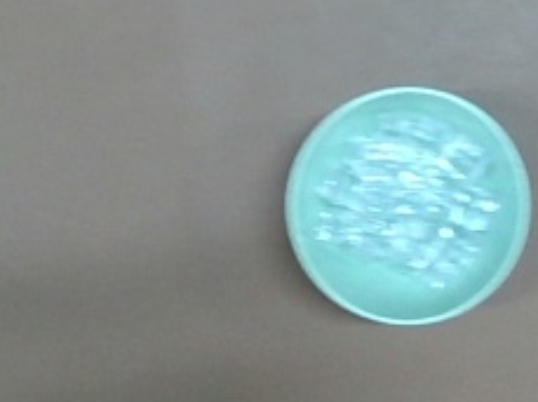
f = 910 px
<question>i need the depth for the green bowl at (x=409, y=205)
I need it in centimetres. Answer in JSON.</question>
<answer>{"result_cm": 54.3}</answer>
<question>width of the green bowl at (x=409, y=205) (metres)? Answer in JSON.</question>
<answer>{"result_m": 0.141}</answer>
